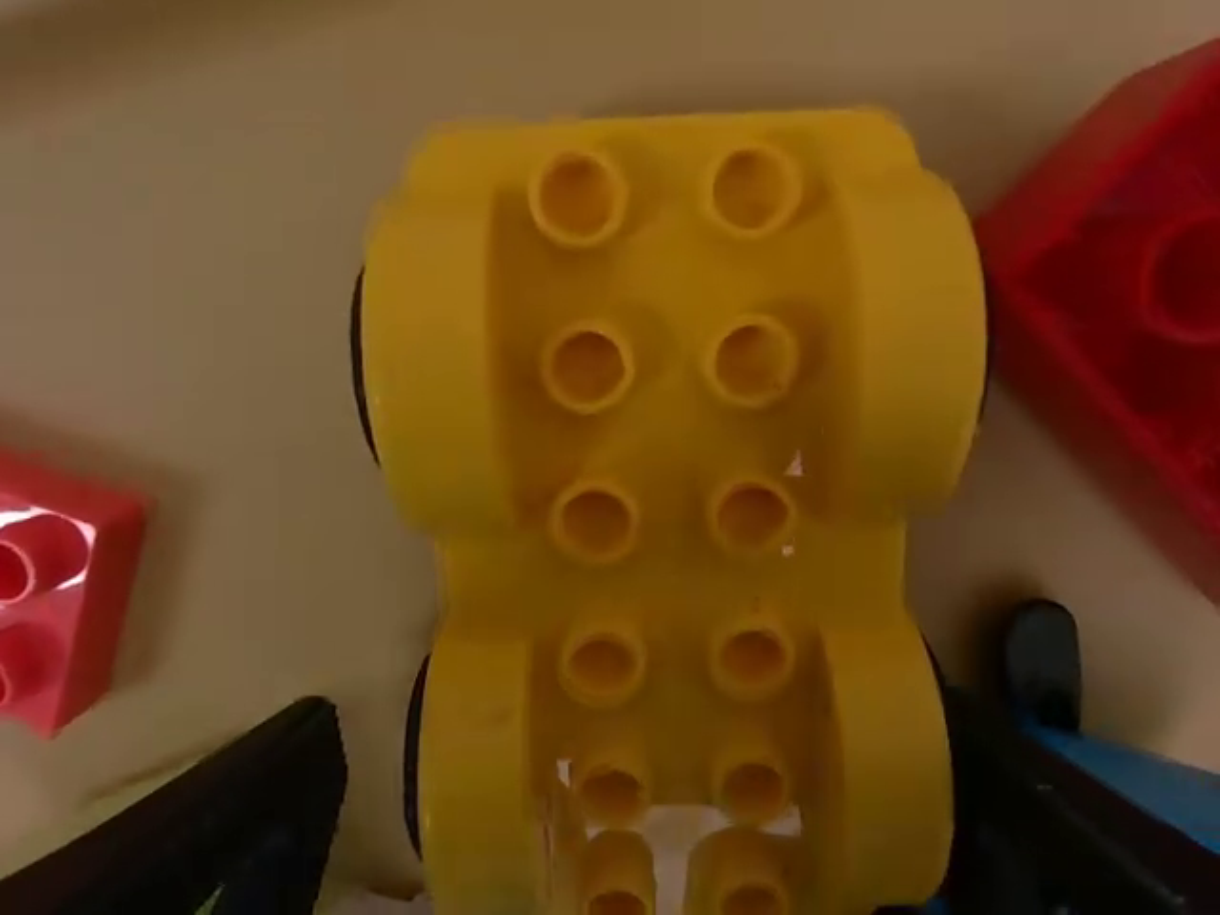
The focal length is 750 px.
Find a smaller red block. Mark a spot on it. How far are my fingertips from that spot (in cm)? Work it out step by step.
Where the fingertips would meet: pixel (630, 734), depth ≈ 9.5 cm
Smaller red block: pixel (60, 591), depth ≈ 9.7 cm
Ahead = object depth - fingertip depth = 9.7 - 9.5 = 0.2 cm
Right of the fingertips ≈ -7.5 cm
Down from the fingertips ≈ -1.8 cm
Straight-line distance = √(ahead² + right² + down²) = √(0.2² + (-7.5)² + (-1.8)²) = 7.7 cm
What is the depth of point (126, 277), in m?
0.10
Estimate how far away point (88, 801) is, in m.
0.11
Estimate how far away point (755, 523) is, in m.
0.07
